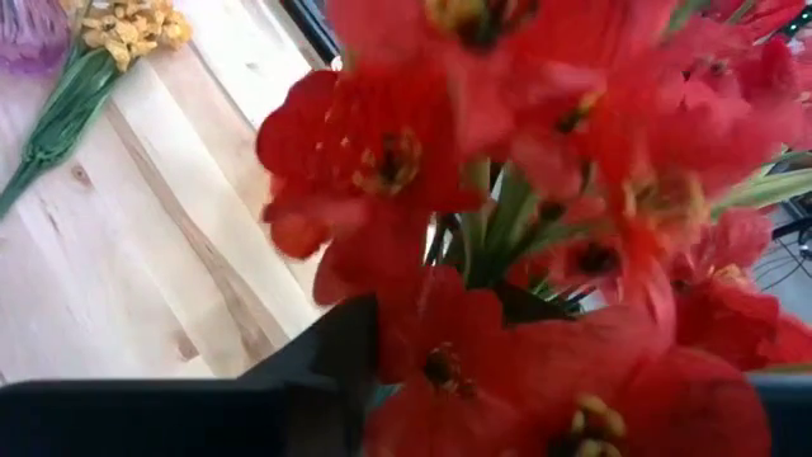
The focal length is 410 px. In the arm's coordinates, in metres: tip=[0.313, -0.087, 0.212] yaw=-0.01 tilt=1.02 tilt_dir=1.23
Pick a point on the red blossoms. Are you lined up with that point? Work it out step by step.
Red blossoms: pixel (548, 165)
Where the gripper would land, going straight down: (443, 294)
Offset right in the picture ≈ -0.005 m, after correcting for the viewing angle (in raw pixels, the point is right of the landing spot)
Offset up in the picture ≈ 0.008 m
Picture right, in the arm's axes = (cos(yaw), sin(yaw)) = (cos(-0.01), sin(-0.01)) = (1.000, -0.010)
Picture up, in the arm's axes = (-sin(yaw), cos(yaw)) = (0.010, 1.000)
Move = offset right × picture right + offset up × picture up = -0.005 × (1.000, -0.010) + 0.008 × (0.010, 1.000) = (-0.005, 0.008) m
New position = tip + move = (0.313, -0.087) + (-0.005, 0.008) = (0.308, -0.079) m
Length of the move = √((-0.005)² + 0.008²) = 0.009 m
Lined up (within 0.02 m)? 0.009 < 0.02, so yes
